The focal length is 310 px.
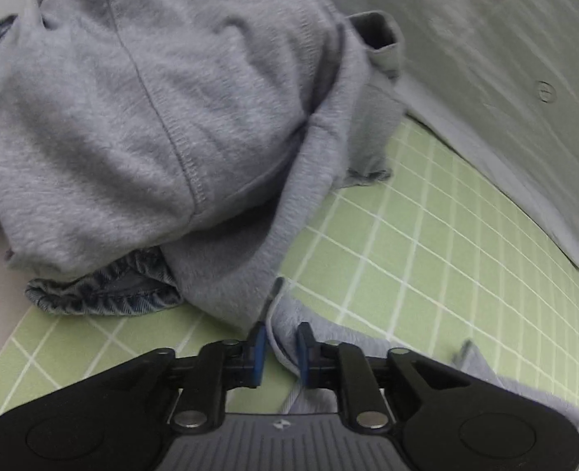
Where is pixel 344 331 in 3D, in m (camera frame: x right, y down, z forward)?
(0.035, 0.061, 0.187)

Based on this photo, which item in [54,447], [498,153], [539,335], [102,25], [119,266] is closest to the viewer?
[54,447]

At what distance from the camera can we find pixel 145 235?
0.362 feet

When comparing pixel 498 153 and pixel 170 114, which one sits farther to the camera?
pixel 498 153

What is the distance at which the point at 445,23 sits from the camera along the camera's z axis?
26.6 cm

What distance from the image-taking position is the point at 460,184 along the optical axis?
326mm

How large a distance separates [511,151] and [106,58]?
1.471ft

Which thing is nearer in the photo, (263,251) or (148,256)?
(263,251)

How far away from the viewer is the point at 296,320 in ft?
0.576

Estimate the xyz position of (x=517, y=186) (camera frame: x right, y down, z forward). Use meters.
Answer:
(0.325, -0.076, 0.347)

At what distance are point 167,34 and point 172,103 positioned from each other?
0.148 ft

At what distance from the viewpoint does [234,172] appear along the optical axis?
125mm

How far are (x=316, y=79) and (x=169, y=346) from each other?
0.541 feet

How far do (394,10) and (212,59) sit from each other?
1.022ft

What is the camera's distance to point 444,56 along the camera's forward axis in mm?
299

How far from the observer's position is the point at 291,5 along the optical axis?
0.401 feet

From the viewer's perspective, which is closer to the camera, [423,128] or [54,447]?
[54,447]

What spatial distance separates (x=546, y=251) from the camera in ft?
1.066

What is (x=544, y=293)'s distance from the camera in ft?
0.908

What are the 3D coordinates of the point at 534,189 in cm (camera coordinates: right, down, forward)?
(35.8, -7.4, 34.1)

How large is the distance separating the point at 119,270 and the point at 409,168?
288 mm

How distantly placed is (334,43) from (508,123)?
318 mm

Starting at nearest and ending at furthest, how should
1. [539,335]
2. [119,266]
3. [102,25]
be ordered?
[102,25]
[119,266]
[539,335]
